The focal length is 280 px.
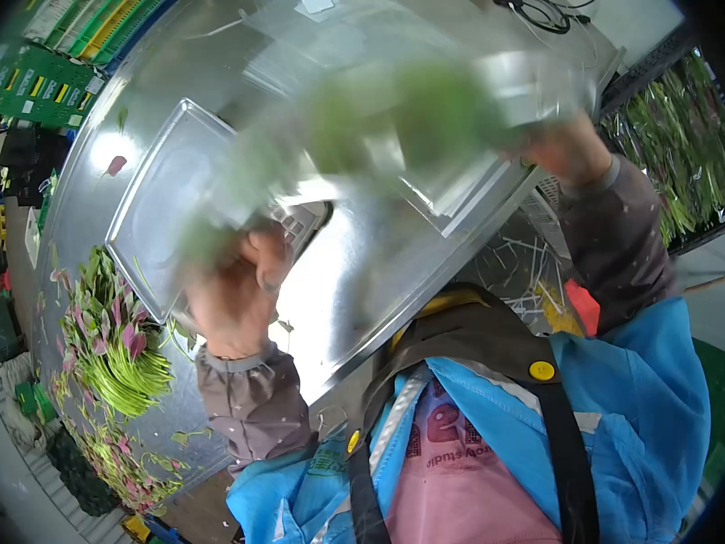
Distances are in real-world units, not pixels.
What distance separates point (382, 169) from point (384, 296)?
213 mm

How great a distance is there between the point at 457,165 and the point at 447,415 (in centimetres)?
38.9

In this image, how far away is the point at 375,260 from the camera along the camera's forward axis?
469 millimetres

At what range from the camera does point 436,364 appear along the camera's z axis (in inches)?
9.48

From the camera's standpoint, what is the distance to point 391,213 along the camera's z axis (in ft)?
1.504

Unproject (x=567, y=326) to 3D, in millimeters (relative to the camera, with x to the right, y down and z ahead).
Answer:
(1094, 277, 1157)

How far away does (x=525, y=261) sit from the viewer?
118.0 cm

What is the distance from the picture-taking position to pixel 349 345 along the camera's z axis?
1.581ft

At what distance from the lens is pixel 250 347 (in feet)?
0.651

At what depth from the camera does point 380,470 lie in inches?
6.90

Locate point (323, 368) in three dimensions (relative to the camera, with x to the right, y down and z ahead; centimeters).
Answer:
(-7.2, 17.9, 49.3)

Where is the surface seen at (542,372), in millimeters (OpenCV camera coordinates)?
(156, 84, 190)

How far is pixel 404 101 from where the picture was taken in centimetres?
41.3

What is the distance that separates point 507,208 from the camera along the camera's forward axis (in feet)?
1.342
